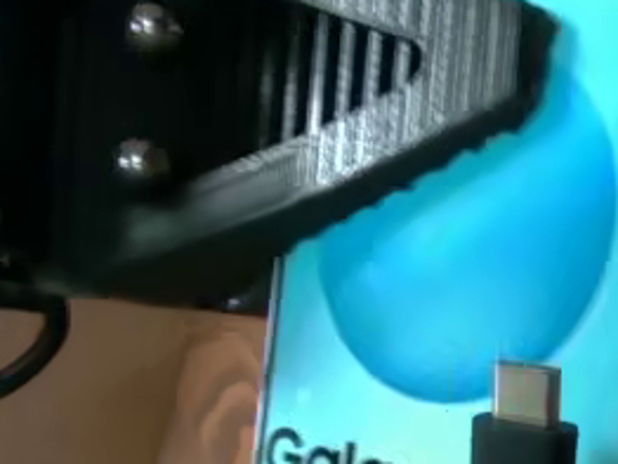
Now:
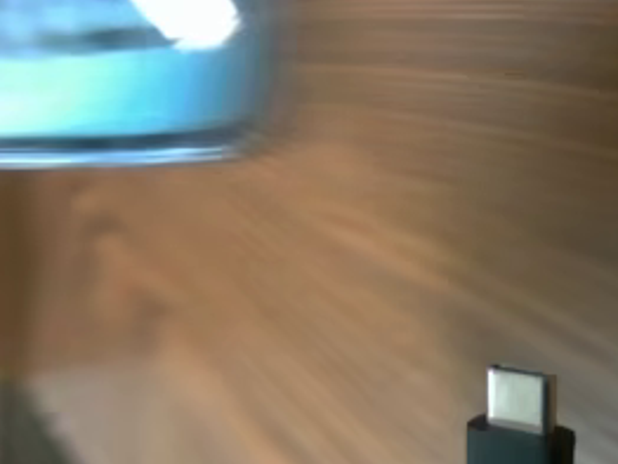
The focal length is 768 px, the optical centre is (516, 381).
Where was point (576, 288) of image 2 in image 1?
out of view
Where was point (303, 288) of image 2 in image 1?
out of view
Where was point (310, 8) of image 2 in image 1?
hidden
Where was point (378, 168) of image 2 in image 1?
hidden
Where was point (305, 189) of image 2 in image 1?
hidden
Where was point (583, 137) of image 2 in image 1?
out of view
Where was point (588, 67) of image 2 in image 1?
out of view
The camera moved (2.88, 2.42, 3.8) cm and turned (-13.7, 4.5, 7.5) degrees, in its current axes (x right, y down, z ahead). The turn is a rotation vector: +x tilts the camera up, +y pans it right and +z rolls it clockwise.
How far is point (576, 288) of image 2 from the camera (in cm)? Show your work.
In image 1: out of view, so can't triangulate
Estimated depth ~ 19.3 cm
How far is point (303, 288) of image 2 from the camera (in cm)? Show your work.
In image 1: out of view, so can't triangulate
Estimated depth ~ 29.7 cm
